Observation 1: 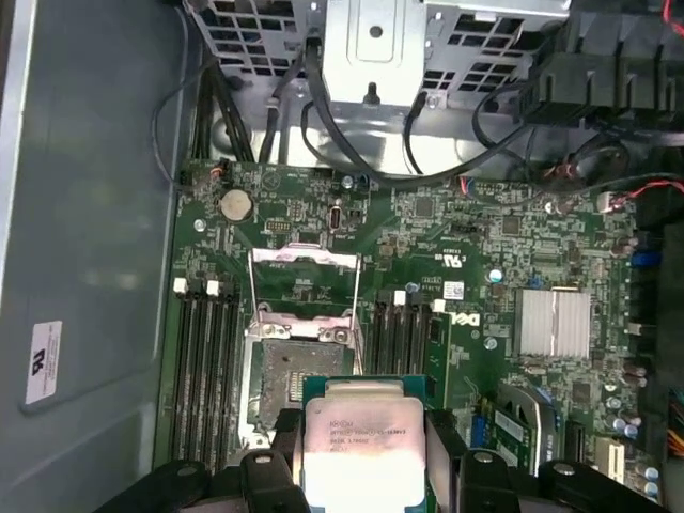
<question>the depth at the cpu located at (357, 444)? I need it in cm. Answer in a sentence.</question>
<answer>The cpu located at (357, 444) sits 15 centimeters from the camera.</answer>
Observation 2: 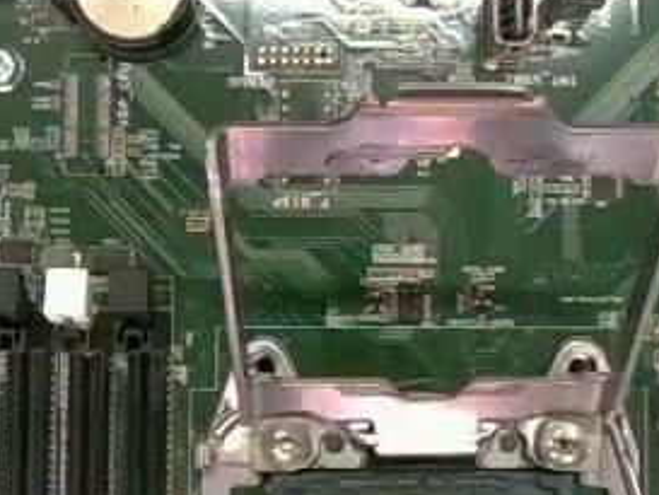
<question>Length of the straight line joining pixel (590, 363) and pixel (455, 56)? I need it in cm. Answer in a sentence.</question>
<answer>A straight line from pixel (590, 363) to pixel (455, 56) would be 6 centimeters long.</answer>
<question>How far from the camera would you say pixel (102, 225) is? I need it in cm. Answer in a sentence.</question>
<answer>From the viewpoint of this photo, pixel (102, 225) is 17 centimeters away.</answer>
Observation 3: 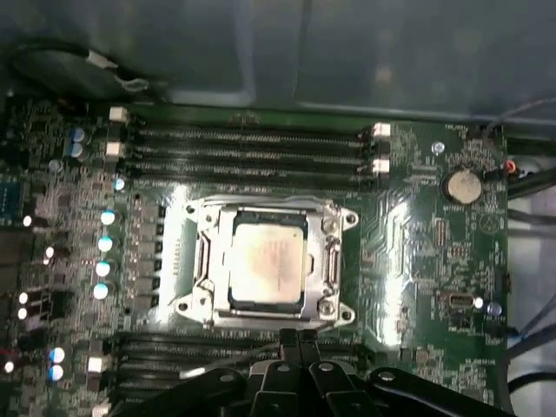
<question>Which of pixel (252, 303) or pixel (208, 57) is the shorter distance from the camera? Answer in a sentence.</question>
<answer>Pixel (252, 303) and pixel (208, 57) differ in depth, and the closer of them is pixel (208, 57).</answer>
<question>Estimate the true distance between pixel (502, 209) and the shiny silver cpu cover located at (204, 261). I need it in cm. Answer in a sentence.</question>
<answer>The Euclidean distance from pixel (502, 209) to the shiny silver cpu cover located at (204, 261) measures 18 centimeters.</answer>
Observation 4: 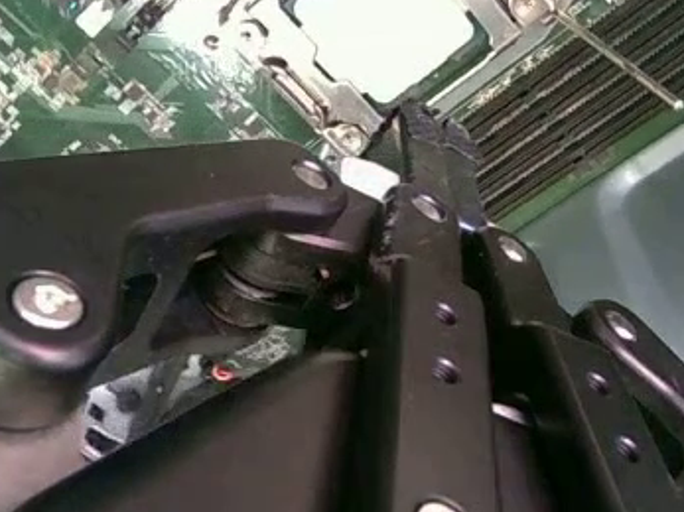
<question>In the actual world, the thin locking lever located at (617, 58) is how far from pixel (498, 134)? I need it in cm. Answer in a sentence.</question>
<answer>Pixel (498, 134) lies at a distance from the thin locking lever located at (617, 58) of about 4 centimeters.</answer>
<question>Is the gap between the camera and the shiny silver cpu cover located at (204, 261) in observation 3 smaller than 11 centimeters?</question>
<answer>No</answer>
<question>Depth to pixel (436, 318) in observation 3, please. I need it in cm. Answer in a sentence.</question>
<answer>The camera's distance to pixel (436, 318) in observation 3 comes out to 20 centimeters.</answer>
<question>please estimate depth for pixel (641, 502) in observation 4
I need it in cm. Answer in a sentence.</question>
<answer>The z-distance from the camera to pixel (641, 502) in observation 4 is 8 centimeters.</answer>
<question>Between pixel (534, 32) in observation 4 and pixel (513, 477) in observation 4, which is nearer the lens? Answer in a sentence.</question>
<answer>From the camera's viewpoint, the closer of pixel (513, 477) in observation 4 and pixel (534, 32) in observation 4 is pixel (513, 477) in observation 4.</answer>
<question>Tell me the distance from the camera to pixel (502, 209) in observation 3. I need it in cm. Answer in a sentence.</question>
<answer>From the look of it, pixel (502, 209) in observation 3 is 21 centimeters from the camera.</answer>
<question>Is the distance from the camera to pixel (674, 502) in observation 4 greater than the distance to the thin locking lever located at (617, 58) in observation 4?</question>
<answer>No</answer>
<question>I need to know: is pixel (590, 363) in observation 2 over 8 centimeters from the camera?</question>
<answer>Yes</answer>
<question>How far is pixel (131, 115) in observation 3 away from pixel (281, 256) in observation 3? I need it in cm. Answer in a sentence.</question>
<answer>A string stretched from pixel (131, 115) in observation 3 to pixel (281, 256) in observation 3 would measure 12 centimeters.</answer>
